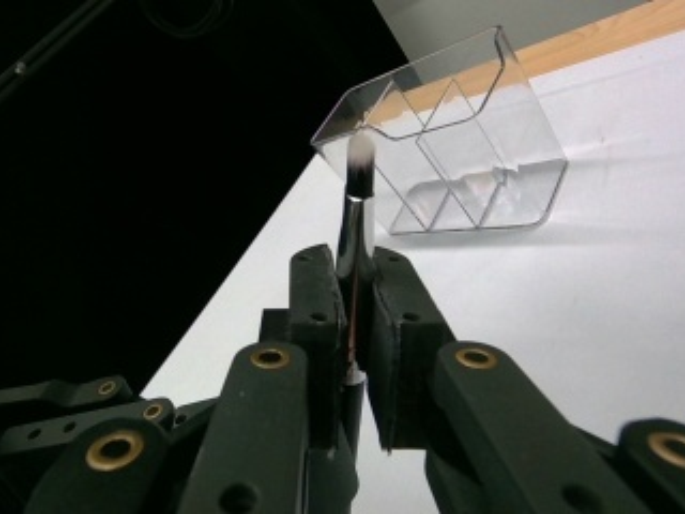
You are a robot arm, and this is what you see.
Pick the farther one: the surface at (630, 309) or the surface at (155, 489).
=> The surface at (630, 309).
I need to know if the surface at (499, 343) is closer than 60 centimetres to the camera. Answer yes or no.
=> Yes.
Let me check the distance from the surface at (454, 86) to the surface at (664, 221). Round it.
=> 14 centimetres.
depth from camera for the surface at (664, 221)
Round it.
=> 24 centimetres.
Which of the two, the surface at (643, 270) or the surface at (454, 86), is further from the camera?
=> The surface at (454, 86).
